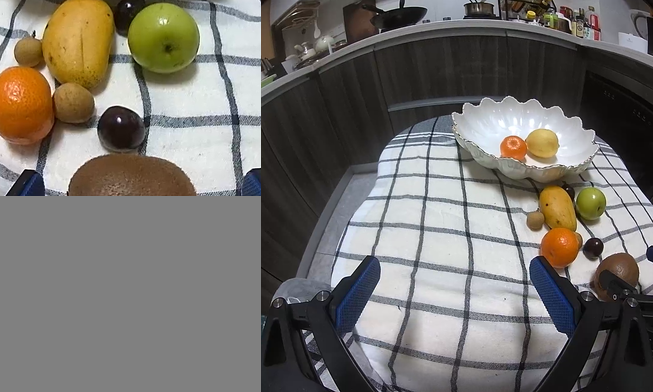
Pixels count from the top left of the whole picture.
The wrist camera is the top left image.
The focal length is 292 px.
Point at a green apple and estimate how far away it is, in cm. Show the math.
Pixel: (163, 37)
Opposite edges: (128, 29), (198, 47)
Size in the image = sqrt((198 - 128)^2 + (47 - 29)^2) = 72 px
True size: about 4.7 cm
Distance from the camera = focal length * true size / size in the image = 292 * 4.7 / 72 = 19.1 cm
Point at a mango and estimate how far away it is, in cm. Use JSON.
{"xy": [79, 40], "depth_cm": 18.2}
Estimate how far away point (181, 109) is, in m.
0.19
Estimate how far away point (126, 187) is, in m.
0.12
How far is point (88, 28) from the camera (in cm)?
18.6
